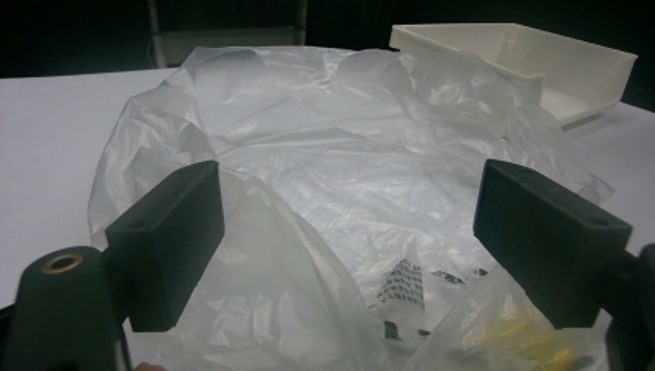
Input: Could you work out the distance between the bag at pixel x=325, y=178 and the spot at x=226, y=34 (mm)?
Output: 1950
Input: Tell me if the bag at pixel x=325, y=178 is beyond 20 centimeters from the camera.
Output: yes
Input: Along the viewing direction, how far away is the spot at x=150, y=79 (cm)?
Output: 41.2
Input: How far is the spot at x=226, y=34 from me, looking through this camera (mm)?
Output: 1926
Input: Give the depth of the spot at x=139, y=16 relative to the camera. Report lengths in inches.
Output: 65.3
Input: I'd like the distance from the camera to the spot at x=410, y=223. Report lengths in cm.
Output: 24.6
